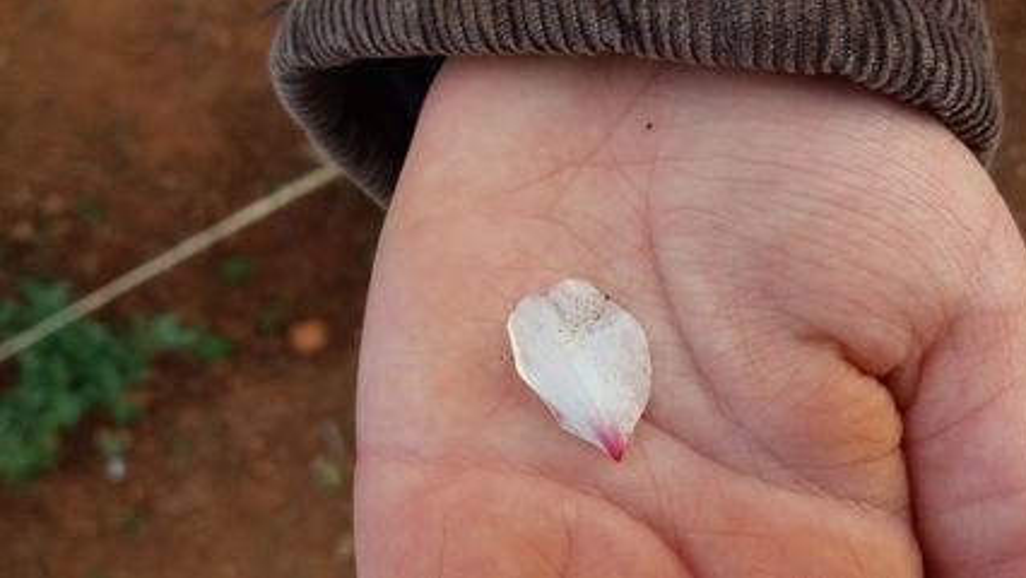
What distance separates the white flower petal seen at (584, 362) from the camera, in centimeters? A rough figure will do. Roughly 29 centimeters.
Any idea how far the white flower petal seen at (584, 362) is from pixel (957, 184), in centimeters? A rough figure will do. My estimate is 6 centimeters.
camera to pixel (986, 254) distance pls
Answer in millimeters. I'd say 293 millimeters.
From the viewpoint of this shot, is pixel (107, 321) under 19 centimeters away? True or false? false
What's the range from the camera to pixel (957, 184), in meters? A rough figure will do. Its depth is about 0.30 meters.
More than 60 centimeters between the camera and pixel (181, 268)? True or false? false
